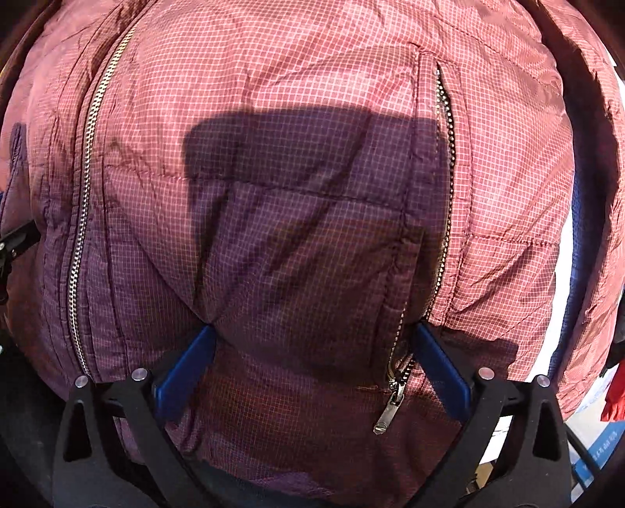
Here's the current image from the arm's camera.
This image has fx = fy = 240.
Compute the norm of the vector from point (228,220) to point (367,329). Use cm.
7.4 cm
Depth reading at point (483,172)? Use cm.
7.7 cm
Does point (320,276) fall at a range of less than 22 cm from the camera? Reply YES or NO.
YES
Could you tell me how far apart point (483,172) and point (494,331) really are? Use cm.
8.0 cm
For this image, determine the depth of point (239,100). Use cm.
7.8 cm
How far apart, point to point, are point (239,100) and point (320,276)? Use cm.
7.8 cm
